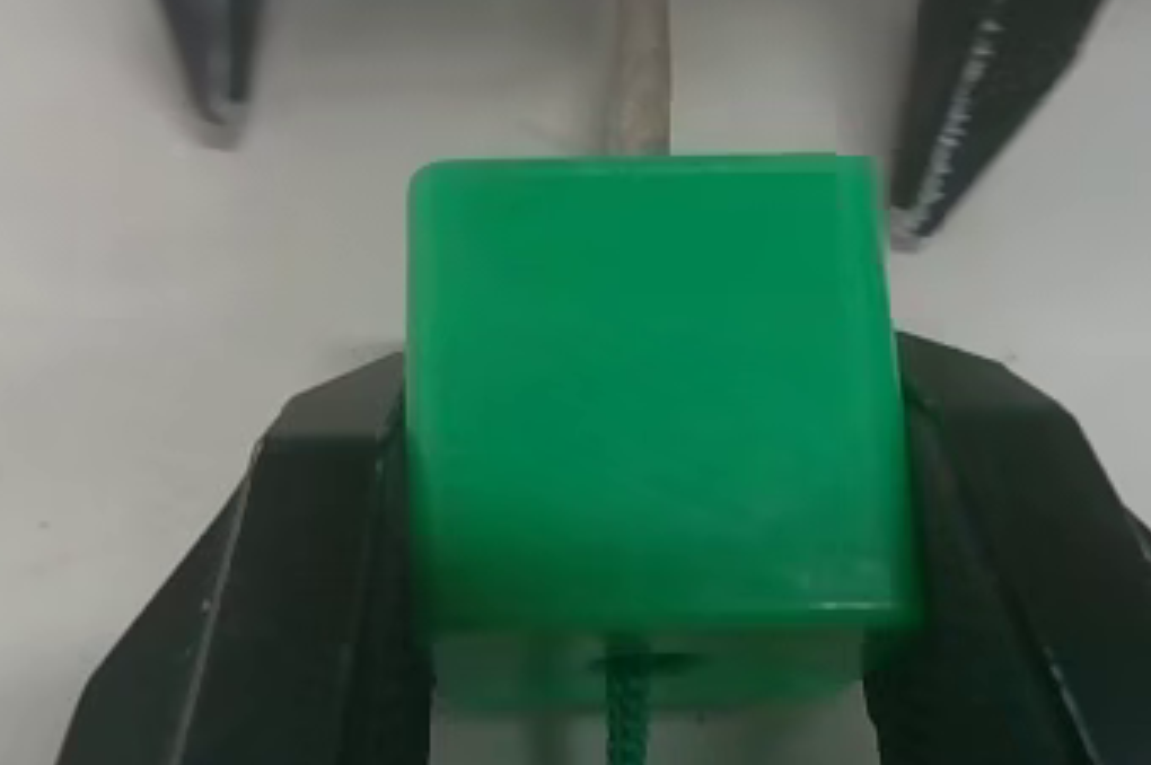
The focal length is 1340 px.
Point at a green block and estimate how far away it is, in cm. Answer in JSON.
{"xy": [658, 465], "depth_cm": 7.3}
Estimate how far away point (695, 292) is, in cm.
7.7
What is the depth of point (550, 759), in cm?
9.1
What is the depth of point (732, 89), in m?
0.12
